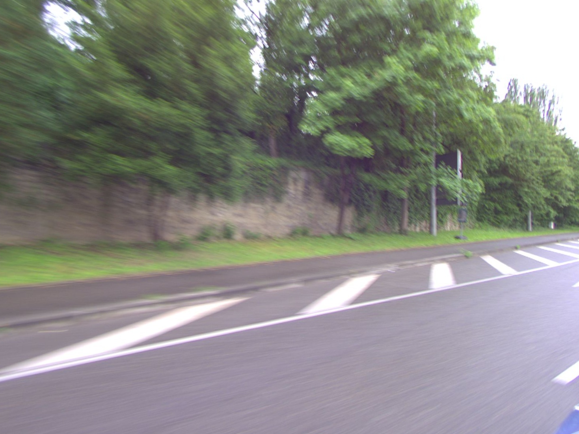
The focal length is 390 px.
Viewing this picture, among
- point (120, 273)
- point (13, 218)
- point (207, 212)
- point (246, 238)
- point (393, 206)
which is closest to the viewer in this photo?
point (120, 273)

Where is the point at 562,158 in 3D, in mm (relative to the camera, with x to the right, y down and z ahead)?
(28196, -5783, 41669)

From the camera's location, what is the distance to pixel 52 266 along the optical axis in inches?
341

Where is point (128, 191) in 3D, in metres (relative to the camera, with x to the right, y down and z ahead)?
(-5.60, -0.84, 13.37)

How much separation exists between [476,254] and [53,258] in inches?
596

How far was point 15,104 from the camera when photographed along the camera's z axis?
8040 millimetres

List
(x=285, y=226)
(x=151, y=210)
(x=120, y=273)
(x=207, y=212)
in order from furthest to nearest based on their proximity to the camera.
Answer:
1. (x=285, y=226)
2. (x=207, y=212)
3. (x=151, y=210)
4. (x=120, y=273)

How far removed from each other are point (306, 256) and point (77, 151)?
25.9 feet

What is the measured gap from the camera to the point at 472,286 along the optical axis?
885 cm

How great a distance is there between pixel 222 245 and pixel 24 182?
21.0 feet

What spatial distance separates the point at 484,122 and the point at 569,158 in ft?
86.7

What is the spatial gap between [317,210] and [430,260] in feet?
26.6

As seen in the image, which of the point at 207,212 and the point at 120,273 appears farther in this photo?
the point at 207,212

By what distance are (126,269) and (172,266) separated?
47.9 inches

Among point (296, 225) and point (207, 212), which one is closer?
point (207, 212)

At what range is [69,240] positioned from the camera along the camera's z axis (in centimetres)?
1151

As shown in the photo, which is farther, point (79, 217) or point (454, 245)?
point (454, 245)

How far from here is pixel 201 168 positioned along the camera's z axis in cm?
1068

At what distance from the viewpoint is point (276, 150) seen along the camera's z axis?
19497 mm

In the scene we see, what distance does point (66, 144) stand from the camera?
10.2 meters

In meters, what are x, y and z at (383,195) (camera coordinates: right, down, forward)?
(6.02, -1.29, 25.30)

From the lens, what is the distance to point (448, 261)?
46.0ft

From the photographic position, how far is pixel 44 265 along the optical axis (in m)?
8.70
